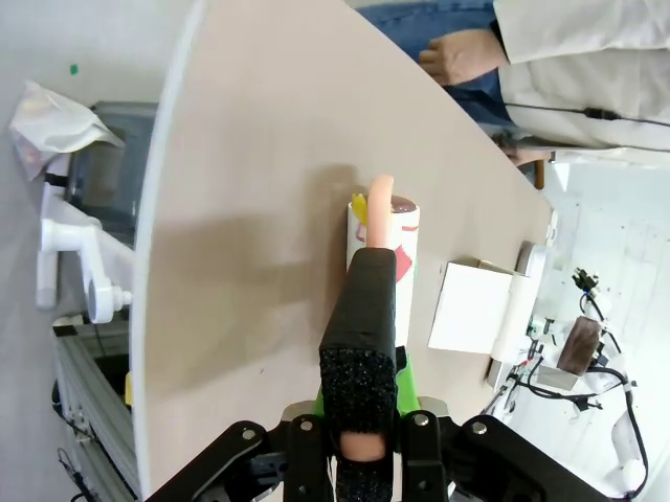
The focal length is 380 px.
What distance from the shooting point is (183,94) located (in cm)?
14.2

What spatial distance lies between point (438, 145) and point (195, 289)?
0.26 meters

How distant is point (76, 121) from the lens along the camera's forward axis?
1.844 ft

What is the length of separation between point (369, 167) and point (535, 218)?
751mm

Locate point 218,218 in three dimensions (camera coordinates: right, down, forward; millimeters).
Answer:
(-55, -18, 173)

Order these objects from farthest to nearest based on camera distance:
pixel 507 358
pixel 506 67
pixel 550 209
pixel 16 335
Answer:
1. pixel 550 209
2. pixel 16 335
3. pixel 506 67
4. pixel 507 358

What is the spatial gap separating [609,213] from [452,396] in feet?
11.46

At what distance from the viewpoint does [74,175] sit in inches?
28.45

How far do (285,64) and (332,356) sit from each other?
15.3 centimetres

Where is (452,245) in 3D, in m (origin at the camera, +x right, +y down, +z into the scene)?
(0.132, -0.013, 0.415)

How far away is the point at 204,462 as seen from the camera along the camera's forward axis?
0.08 metres

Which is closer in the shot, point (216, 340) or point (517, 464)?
point (517, 464)

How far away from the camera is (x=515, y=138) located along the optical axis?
0.73 meters

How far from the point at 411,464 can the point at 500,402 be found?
246.9 centimetres

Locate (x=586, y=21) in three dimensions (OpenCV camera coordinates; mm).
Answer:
(348, -327, 371)

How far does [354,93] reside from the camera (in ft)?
0.74

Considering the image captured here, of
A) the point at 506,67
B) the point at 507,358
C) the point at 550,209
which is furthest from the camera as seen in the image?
the point at 550,209

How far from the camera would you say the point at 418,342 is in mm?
402

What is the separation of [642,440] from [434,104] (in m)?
1.20

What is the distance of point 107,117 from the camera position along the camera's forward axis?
673mm

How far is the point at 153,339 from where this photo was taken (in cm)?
15.8

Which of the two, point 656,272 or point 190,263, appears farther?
point 656,272
